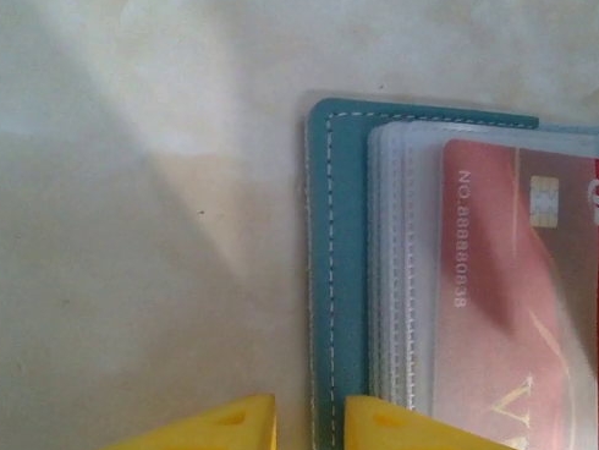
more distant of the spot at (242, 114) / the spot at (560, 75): the spot at (560, 75)
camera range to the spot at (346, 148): 9.5 cm
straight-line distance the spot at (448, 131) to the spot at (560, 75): 5.1 cm
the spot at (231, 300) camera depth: 9.1 cm
